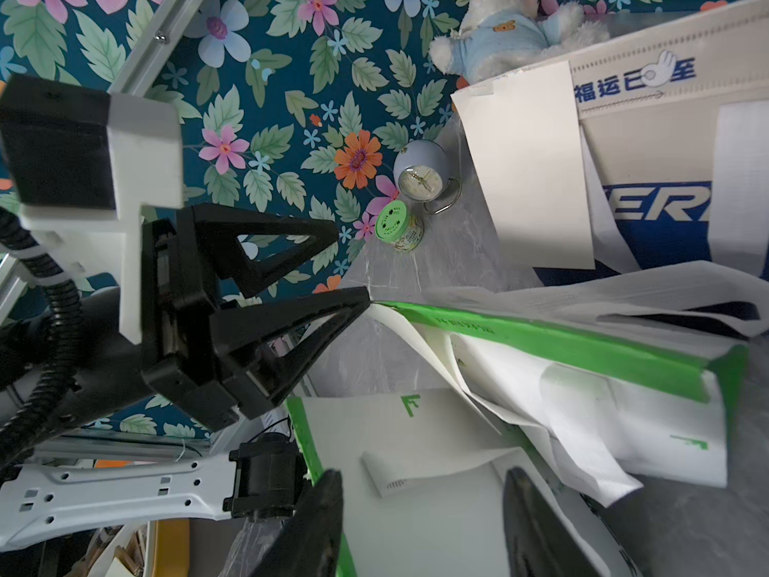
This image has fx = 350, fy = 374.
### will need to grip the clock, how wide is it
Roughly 113 mm.

